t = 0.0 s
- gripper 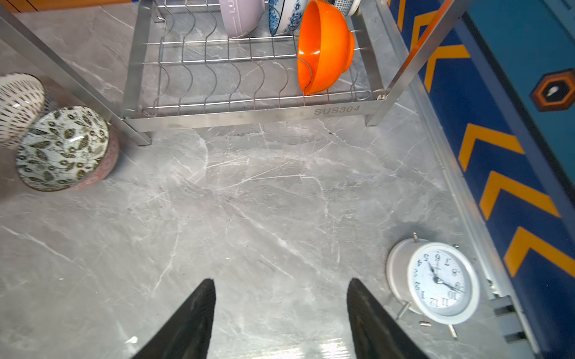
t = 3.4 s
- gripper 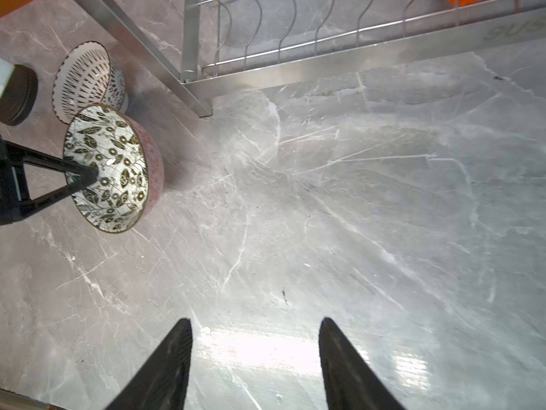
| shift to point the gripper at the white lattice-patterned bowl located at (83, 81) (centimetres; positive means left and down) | [26.7, -8.3] |
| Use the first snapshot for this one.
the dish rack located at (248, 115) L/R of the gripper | left |
